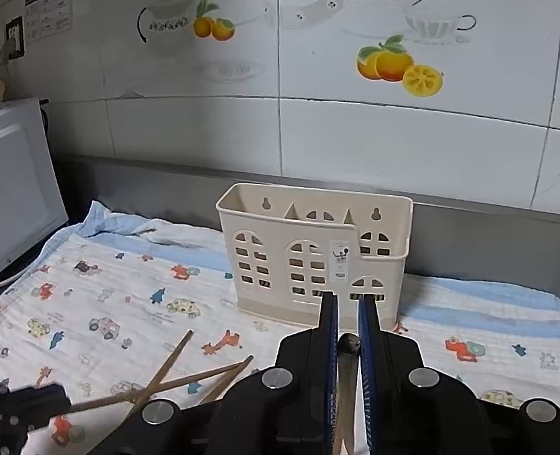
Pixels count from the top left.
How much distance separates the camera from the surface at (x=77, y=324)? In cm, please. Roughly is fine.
45 centimeters or so.
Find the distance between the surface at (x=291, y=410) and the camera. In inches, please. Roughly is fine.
The surface at (x=291, y=410) sits about 3 inches away.
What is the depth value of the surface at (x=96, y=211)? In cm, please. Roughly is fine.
Estimated at 66 centimeters.
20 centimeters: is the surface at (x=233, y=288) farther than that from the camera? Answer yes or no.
yes
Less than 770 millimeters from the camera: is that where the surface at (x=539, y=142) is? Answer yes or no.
yes
